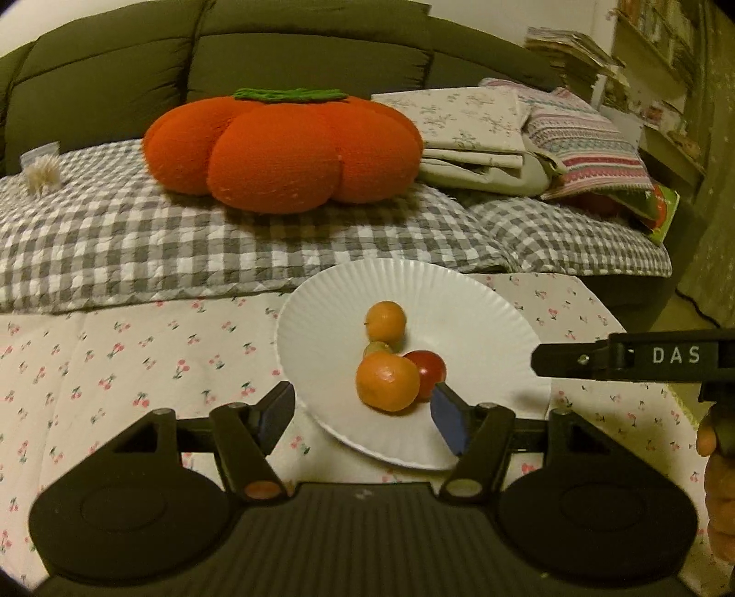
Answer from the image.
Taking depth into account, the orange pumpkin cushion at (280, 149) and the grey checked blanket at (184, 239) are 127 mm apart.
The direct distance between the red fruit at (427, 368) and the white ribbed paper plate at (460, 303) works out to 102 mm.
Of the red fruit at (427, 368) and the white ribbed paper plate at (460, 303), the more distant from the viewpoint is the white ribbed paper plate.
